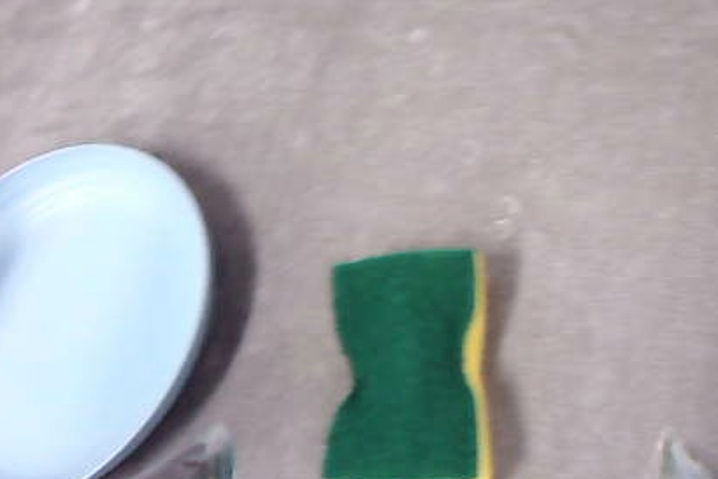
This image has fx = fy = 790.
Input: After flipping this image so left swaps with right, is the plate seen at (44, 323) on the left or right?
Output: right
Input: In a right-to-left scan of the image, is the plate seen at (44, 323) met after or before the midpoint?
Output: after
